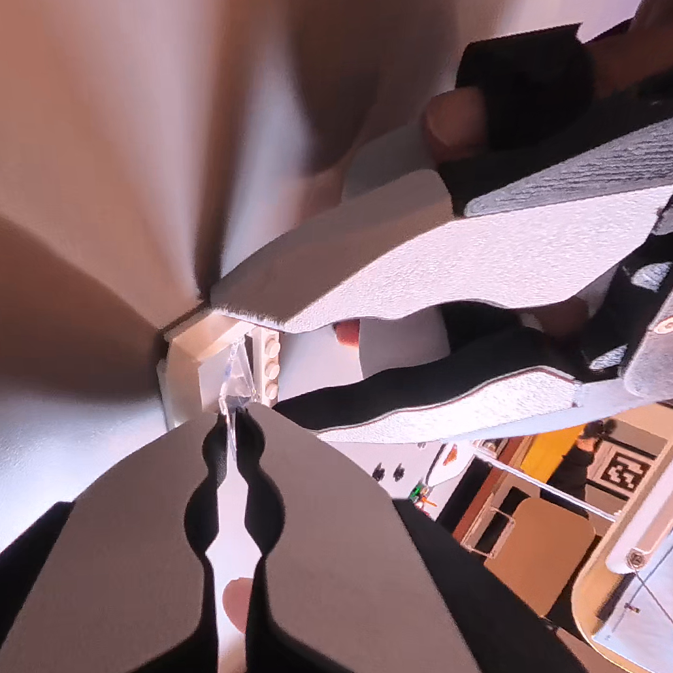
How far into the scene is pixel [147, 646], counting from the camera in cm? 5.9
So how far away from us is pixel [302, 555] in this picture in cm? 7.9
Estimate the distance from the camera to pixel [210, 27]. Answer in cm. 10.5
How much is the distance from pixel [147, 646] to pixel [123, 202] in cm? 7.7
Tell me the distance from the viewpoint to pixel [143, 438]. Answer in cm. 12.6
how far is pixel [302, 555] from pixel [330, 623] in real life
Answer in cm. 1.4
